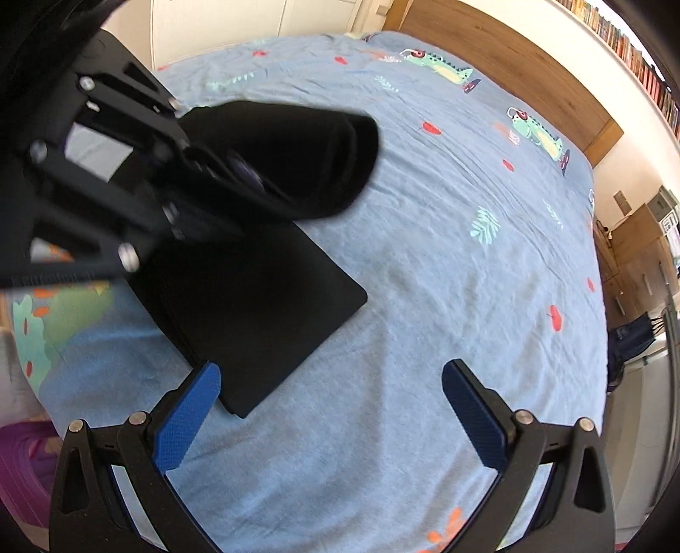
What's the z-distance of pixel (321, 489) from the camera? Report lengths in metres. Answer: around 0.160 metres
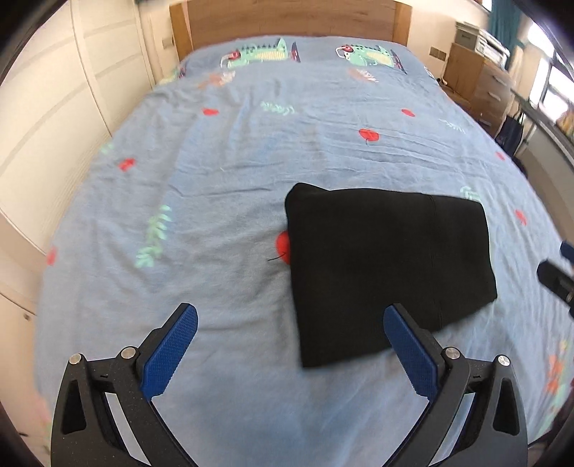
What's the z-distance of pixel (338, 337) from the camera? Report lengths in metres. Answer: around 0.181 metres
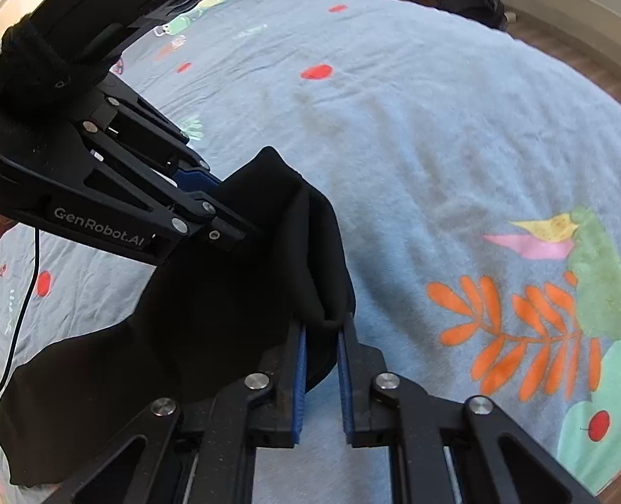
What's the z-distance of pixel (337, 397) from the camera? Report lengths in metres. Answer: around 0.178 metres
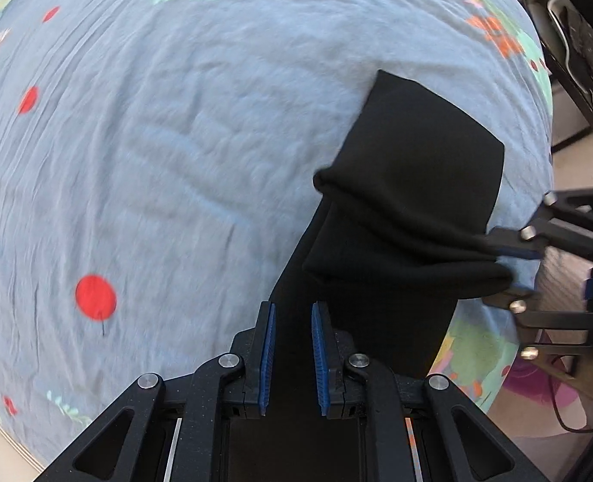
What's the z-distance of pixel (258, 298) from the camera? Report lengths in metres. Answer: around 0.207 metres
